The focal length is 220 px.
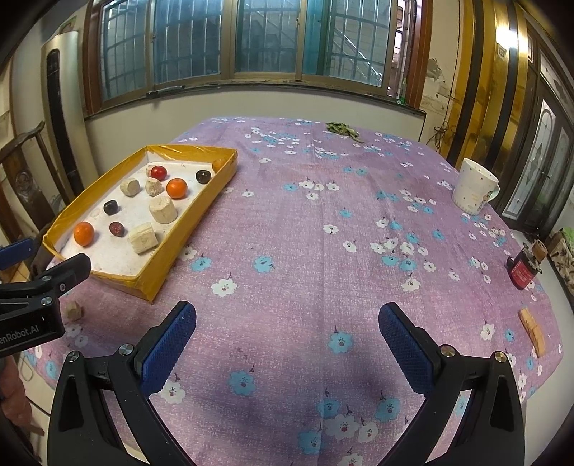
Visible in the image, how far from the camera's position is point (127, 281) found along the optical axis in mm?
161

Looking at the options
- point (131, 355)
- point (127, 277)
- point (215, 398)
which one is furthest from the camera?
point (127, 277)

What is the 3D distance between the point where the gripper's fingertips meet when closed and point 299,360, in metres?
0.072

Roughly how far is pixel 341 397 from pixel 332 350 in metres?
0.044

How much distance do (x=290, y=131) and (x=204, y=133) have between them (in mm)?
259

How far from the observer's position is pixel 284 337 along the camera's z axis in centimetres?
17.8

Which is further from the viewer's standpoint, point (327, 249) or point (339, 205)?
point (339, 205)

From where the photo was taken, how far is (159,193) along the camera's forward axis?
1.069 ft

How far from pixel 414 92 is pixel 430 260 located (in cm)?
144.6

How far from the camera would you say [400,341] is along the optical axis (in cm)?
8.0

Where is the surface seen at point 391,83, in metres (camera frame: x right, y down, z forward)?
(0.747, -1.097, 1.129)

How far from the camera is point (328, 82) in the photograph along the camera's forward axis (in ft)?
3.878

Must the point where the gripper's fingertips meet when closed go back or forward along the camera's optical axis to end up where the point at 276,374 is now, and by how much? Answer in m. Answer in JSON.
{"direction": "forward", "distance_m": 0.022}

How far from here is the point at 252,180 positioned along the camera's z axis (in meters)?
0.377

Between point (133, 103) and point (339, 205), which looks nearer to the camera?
point (339, 205)

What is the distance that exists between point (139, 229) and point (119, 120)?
1765mm

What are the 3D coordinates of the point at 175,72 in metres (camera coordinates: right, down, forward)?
(-0.853, -1.293, 1.184)

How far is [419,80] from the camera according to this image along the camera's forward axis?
0.975 metres

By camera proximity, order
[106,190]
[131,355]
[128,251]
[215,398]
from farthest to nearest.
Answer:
[106,190] → [128,251] → [215,398] → [131,355]

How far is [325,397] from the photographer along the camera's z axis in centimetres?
13.8

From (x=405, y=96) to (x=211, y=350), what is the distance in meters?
1.691

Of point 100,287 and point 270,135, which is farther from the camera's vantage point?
point 270,135

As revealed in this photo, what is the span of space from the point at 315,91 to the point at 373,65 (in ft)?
1.722

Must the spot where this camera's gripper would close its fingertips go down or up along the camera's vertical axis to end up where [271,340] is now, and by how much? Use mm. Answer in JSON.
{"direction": "down", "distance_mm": 50}

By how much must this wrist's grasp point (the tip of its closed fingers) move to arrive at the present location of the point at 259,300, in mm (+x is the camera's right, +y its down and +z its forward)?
(-26, 22, 77)

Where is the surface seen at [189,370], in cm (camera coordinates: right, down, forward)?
(-7.8, 10.7, 14.5)

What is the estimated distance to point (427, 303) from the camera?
0.205 metres
